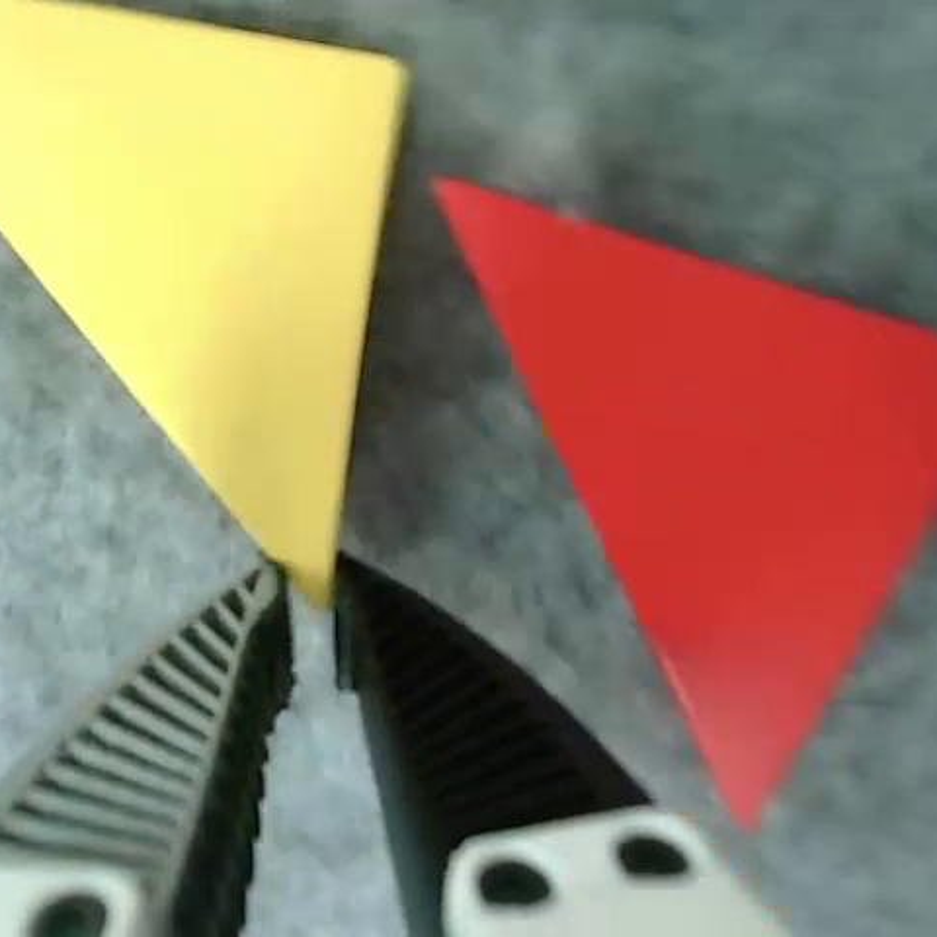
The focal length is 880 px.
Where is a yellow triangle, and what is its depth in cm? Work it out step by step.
Location: (184, 176)
Endpoints: (65, 308), (373, 55)
Size in the image = √((373 - 65)² + (308 - 55)²) = 399 px
True size ≈ 5.2 cm
Distance from the camera = focal length × true size / size in the image = 880 × 5.2 / 399 = 11.5 cm
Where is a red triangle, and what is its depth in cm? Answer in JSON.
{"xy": [766, 440], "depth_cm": 10.7}
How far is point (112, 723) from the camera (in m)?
0.092
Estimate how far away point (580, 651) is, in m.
0.124
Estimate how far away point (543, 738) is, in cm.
9.0
